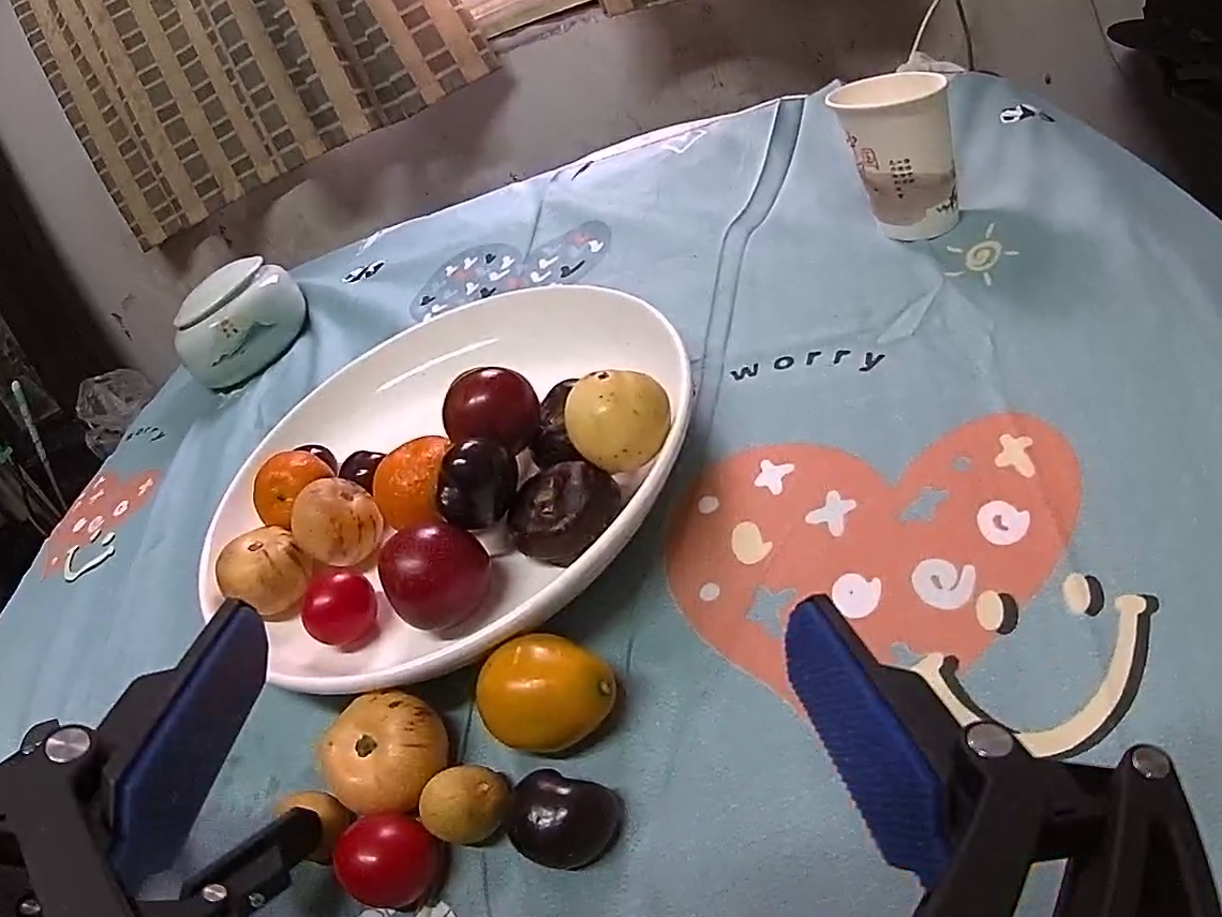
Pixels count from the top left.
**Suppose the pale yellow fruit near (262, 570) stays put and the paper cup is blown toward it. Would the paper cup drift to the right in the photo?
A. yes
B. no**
B.

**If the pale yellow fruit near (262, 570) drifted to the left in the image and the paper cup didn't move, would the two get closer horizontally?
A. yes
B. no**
B.

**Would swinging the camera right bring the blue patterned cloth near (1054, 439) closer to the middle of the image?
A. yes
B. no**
A.

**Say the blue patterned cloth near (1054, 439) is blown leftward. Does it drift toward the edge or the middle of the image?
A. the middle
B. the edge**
A.

